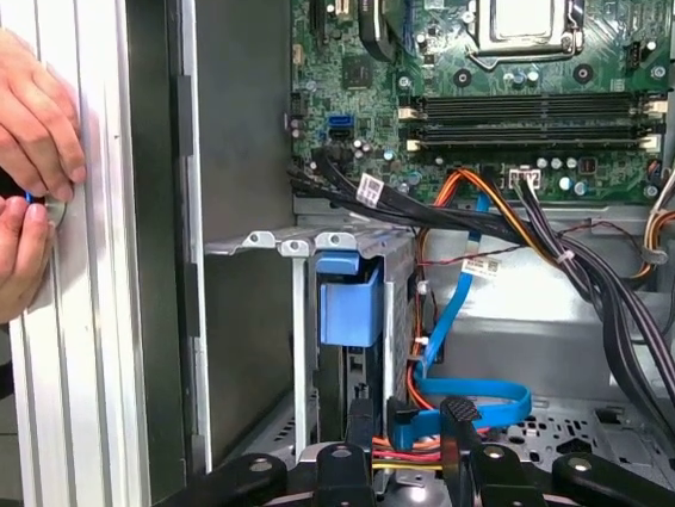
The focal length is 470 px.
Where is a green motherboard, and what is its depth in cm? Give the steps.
Pixel: (507, 62)
Edges: (293, 72), (669, 74)
Apparent span = √((669 - 293)² + (74 - 72)²) = 376 px
Physical span ≈ 24.6 cm
Distance = focal length · physical span / apparent span = 470 · 24.6 / 376 = 30.8 cm
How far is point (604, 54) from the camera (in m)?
0.294
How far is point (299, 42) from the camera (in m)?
0.333
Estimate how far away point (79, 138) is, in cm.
40.4
